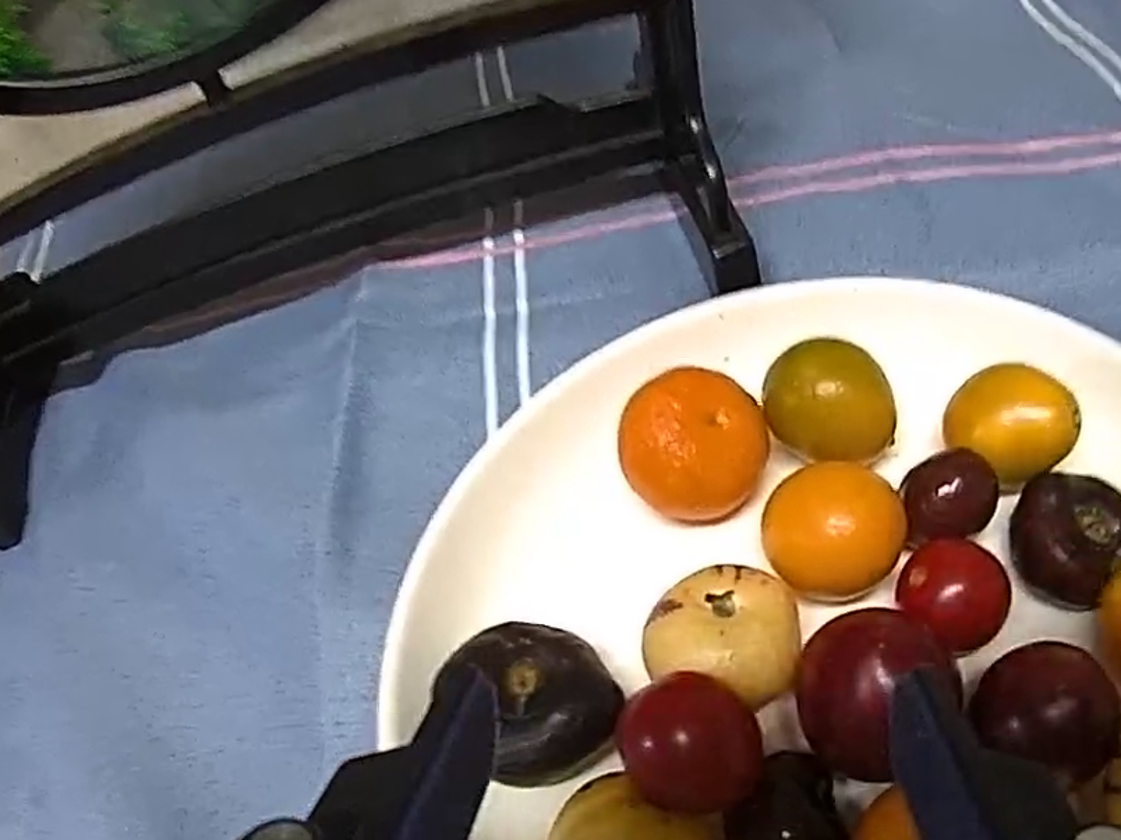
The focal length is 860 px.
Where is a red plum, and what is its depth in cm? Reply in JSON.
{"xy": [686, 740], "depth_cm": 17.4}
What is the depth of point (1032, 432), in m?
0.227
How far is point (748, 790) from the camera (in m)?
0.180
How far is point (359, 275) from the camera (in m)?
0.345
